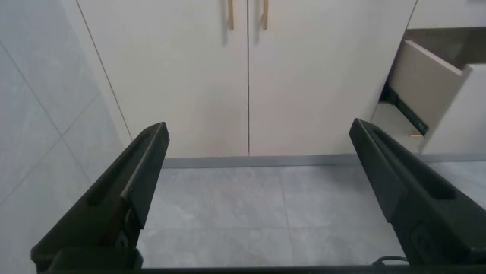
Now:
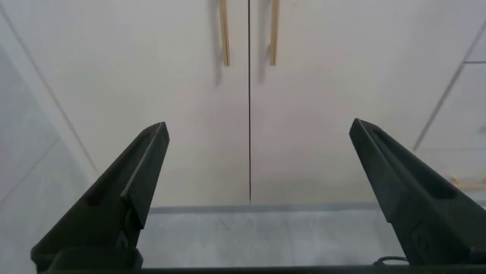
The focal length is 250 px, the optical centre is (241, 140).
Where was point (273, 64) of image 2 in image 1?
[266, 28]
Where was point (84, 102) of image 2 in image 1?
[122, 60]
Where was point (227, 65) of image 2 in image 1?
[231, 28]
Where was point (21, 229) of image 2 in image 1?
[78, 152]
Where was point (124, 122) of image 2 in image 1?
[151, 77]
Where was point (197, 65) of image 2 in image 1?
[209, 30]
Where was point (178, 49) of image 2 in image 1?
[196, 17]
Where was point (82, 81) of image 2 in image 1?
[123, 42]
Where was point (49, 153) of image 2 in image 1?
[94, 100]
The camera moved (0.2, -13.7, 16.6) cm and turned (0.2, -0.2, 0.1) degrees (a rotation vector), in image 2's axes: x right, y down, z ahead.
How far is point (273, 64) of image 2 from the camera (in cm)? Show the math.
Same point in image 1: (266, 28)
Lens distortion: small
Without the rotation = (266, 28) rotated by (-0.2, 0.2, -0.1) degrees = (267, 29)
Shift in y = 29 - 64 = -35 px
Pixels from centre = 29 - 140 = -111 px
Depth = (focal length · move down - pixels from centre · move ahead) / shift = (250 · (-13.7) - (-111) · 16.6) / (-35) = (-3425 - (-1842.6)) / (-35) = -1582.4 / (-35) = 45.2 cm
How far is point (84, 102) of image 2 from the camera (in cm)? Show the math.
Same point in image 1: (122, 60)
Lens distortion: small
Without the rotation = (122, 60) rotated by (-0.2, 0.2, -0.1) degrees = (123, 61)
Shift in y = 61 - 102 = -41 px
Pixels from centre = 61 - 140 = -79 px
Depth = (focal length · move down - pixels from centre · move ahead) / shift = (250 · (-13.7) - (-79) · 16.6) / (-41) = (-3425 - (-1311.4)) / (-41) = -2113.6 / (-41) = 51.6 cm
